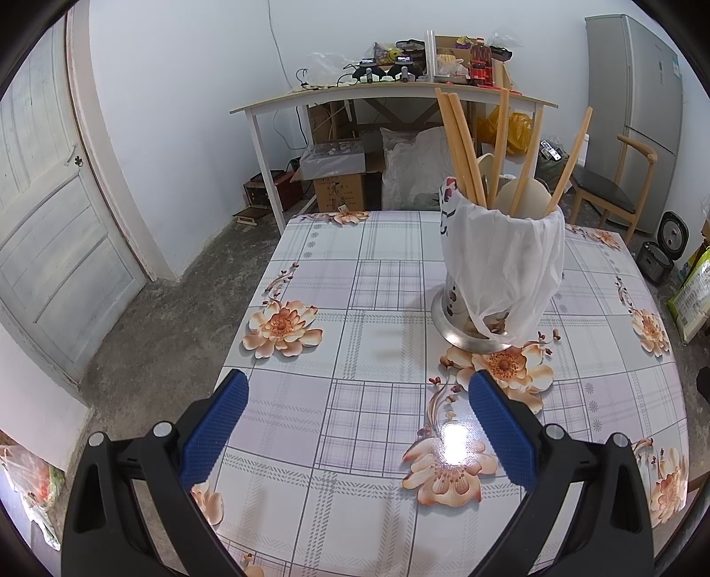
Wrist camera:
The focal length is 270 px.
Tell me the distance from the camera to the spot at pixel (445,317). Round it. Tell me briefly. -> It's 0.3 m away.
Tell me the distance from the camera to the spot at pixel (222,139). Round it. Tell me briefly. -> It's 1.3 m away.
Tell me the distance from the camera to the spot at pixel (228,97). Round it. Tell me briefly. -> It's 1.3 m away.
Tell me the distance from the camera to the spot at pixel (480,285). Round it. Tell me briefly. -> It's 0.2 m away.
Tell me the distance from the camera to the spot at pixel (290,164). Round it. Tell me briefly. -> It's 1.9 m away.
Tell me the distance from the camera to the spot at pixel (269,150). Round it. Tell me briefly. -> It's 1.7 m away.
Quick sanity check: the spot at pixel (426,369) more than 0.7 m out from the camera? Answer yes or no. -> no
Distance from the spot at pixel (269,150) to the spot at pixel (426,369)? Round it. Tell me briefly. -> That's roughly 2.0 m.
